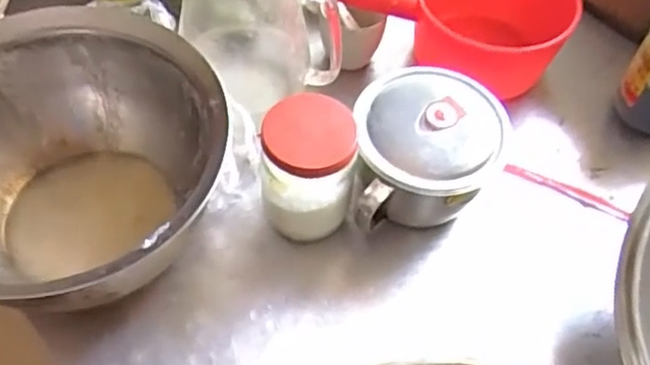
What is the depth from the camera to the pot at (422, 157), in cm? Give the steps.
Opposite edges: (429, 67), (429, 227)
Physical span across the view ≈ 16.0 cm
Span in pixels = 227 − 67 = 160 px
Focal length ≈ 670 px
Distance = focal length × physical span / span in pixels = 670 × 16.0 / 160 = 67.0 cm
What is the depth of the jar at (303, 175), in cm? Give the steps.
Opposite edges: (307, 92), (311, 240)
Physical span across the view ≈ 13.9 cm
Span in pixels = √((311 − 307)² + (240 − 92)²) = 148 px
Distance = focal length × physical span / span in pixels = 670 × 13.9 / 148 = 62.9 cm
